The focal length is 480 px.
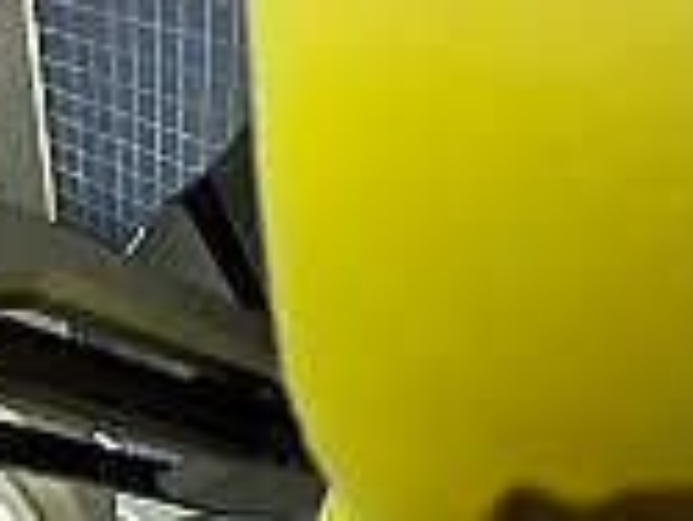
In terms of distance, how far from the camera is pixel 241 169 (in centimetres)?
49.6

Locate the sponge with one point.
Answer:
(557, 252)

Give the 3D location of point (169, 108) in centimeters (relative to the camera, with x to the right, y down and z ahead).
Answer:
(-29.6, -25.5, 82.6)

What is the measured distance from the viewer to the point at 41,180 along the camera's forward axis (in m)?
1.060

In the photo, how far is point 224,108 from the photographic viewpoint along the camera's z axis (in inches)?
30.16

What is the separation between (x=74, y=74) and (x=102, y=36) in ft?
0.382

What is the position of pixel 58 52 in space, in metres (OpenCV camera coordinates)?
(-0.533, -0.386, 0.922)

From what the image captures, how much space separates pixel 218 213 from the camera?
1.650 ft

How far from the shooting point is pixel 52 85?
960 millimetres

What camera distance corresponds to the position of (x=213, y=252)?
483 mm

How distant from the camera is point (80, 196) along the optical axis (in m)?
1.036

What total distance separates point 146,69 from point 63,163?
341mm

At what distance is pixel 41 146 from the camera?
1.032 meters
